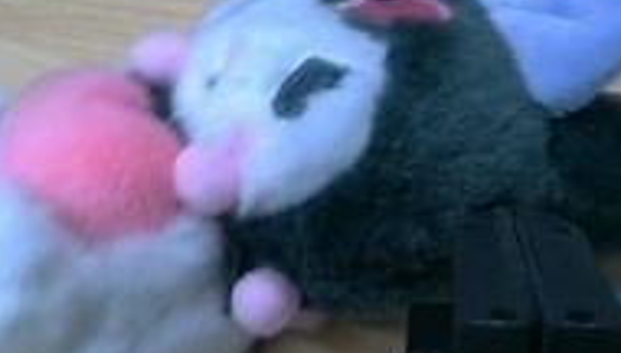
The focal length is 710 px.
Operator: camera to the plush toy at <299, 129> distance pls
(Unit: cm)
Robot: Estimated at 11.0 cm.
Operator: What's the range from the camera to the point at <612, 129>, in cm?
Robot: Close to 9.6 cm.
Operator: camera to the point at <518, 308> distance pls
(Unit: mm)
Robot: About 72 mm from the camera.
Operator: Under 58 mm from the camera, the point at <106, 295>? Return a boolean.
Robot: false
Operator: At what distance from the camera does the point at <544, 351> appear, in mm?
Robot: About 71 mm from the camera.
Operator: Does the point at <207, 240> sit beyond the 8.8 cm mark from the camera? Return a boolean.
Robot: true
